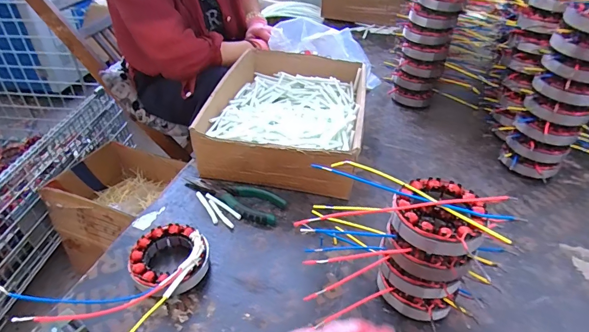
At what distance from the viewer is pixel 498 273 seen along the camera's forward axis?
1.518 feet

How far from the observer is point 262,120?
0.568 meters

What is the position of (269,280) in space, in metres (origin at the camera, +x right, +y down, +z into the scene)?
(-0.030, 0.134, 0.437)

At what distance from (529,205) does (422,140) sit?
0.207m

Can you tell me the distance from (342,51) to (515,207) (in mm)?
402

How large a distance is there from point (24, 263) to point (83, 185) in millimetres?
230

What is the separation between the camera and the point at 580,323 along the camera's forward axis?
0.408 m

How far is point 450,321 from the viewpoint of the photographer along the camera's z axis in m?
0.405

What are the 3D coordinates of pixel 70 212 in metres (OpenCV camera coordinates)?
(-0.557, 0.117, 0.929)

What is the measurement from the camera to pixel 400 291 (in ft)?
1.309

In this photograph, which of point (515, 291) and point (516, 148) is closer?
point (515, 291)

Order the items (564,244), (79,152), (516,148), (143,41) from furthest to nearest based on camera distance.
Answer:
(79,152) > (143,41) > (516,148) > (564,244)

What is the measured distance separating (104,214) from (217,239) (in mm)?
531

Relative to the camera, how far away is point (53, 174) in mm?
1001

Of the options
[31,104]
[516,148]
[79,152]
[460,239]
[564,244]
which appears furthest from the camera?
[31,104]

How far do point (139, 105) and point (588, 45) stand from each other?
3.156 ft

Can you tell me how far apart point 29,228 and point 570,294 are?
1.089 meters

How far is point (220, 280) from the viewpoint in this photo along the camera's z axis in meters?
0.438

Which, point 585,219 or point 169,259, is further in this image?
point 585,219

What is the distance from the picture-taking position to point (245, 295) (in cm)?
42.2

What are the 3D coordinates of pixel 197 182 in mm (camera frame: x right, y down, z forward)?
(-142, 24, 548)

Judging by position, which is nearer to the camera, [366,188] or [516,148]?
[366,188]

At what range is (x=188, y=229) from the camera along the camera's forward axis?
1.477 feet
